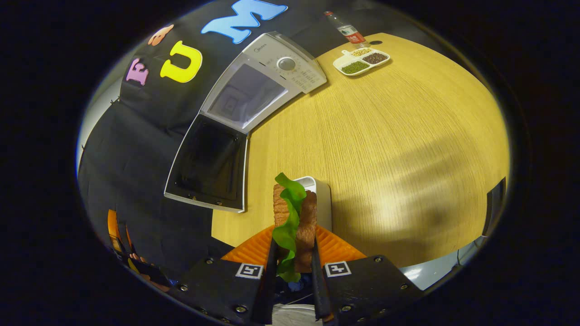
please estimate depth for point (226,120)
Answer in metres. Around 0.487 m
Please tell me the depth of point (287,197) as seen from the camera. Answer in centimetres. Around 11.5 cm
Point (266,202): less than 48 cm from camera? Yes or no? Yes
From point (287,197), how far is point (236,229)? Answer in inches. Around 15.7 in
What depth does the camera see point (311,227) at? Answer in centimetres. Around 10.9 cm
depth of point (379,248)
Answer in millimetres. Around 139 mm
